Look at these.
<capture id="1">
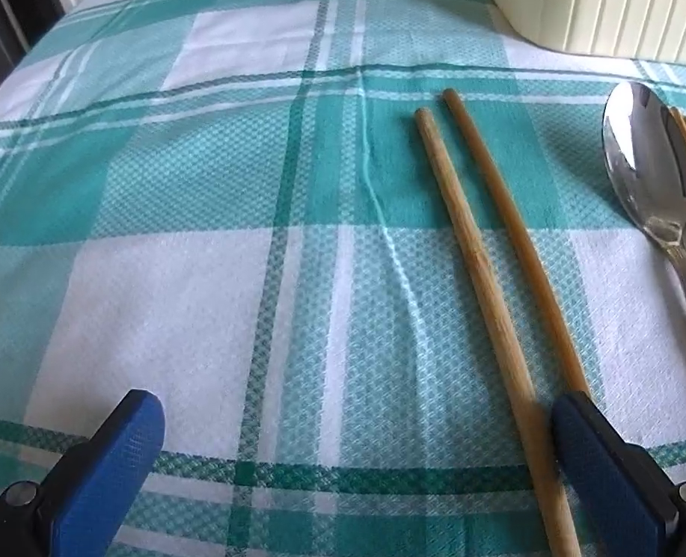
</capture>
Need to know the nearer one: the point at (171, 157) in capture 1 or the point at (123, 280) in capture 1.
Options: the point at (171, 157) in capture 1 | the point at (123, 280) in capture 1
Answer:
the point at (123, 280) in capture 1
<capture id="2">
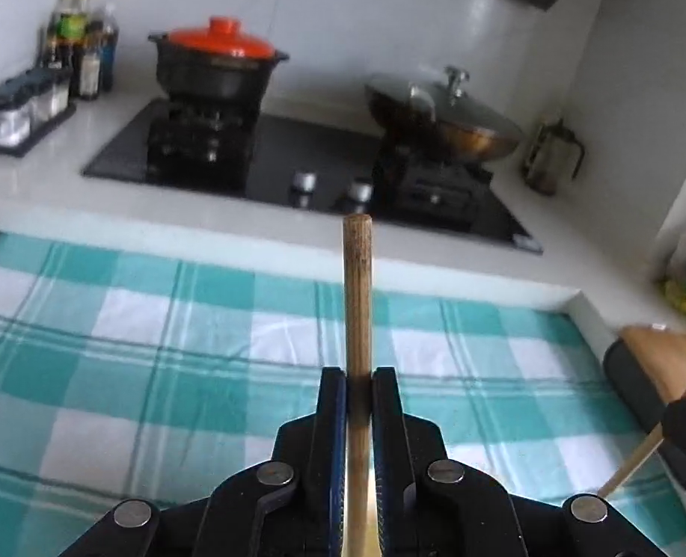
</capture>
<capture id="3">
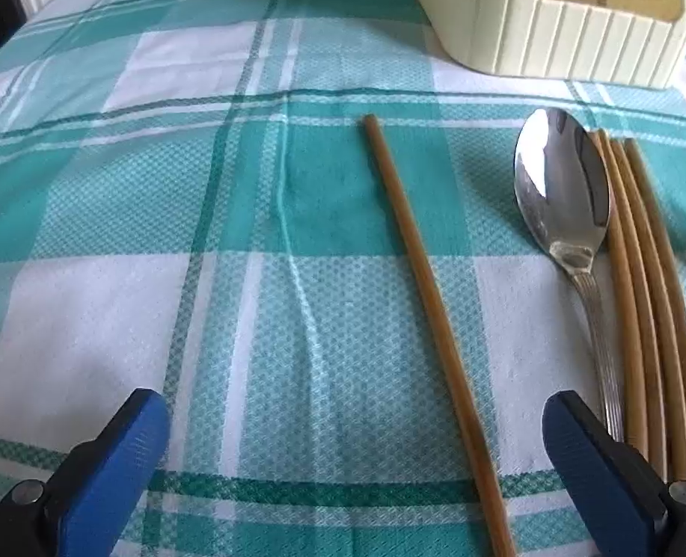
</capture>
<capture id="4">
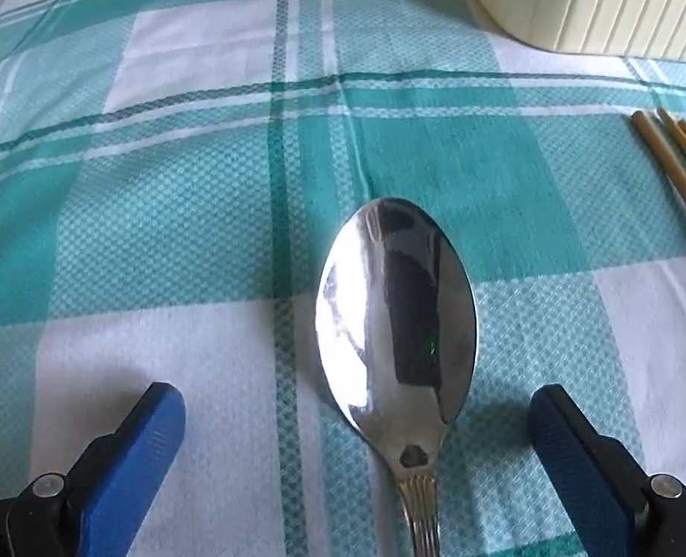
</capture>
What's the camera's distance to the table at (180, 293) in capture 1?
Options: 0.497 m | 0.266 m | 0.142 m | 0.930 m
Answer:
0.142 m
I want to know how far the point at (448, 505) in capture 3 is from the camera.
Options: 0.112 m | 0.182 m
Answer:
0.112 m
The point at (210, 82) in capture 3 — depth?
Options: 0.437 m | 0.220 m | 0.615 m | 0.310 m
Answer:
0.220 m
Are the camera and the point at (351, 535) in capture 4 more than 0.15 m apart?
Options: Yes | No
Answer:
No
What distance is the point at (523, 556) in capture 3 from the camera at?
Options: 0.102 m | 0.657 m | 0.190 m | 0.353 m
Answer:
0.102 m
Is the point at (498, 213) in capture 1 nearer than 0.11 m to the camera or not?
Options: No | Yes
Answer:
No
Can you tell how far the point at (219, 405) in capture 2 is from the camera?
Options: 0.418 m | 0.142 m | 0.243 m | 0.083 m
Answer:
0.418 m
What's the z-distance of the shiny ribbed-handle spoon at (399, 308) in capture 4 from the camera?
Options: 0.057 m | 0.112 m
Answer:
0.112 m
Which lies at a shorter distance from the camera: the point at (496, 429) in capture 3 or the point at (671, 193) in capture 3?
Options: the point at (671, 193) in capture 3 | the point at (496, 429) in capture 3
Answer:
the point at (496, 429) in capture 3
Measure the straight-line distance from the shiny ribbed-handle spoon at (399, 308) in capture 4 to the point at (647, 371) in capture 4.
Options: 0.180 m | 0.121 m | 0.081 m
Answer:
0.081 m
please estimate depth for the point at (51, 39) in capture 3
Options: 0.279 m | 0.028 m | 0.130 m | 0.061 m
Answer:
0.279 m
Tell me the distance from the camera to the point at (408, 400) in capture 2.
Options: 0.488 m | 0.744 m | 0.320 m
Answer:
0.488 m
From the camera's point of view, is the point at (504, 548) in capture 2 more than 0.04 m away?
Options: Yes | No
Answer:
Yes
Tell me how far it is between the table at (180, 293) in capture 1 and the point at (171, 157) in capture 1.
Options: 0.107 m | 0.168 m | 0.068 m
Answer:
0.068 m
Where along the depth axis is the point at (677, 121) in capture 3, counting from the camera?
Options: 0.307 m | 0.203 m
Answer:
0.203 m
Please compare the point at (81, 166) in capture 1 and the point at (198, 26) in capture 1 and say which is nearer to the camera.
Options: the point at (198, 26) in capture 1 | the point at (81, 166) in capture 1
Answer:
the point at (81, 166) in capture 1
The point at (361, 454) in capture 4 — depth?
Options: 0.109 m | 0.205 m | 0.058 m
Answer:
0.109 m
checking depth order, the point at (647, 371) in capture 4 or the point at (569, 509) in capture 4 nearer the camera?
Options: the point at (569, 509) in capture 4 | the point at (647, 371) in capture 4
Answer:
the point at (569, 509) in capture 4
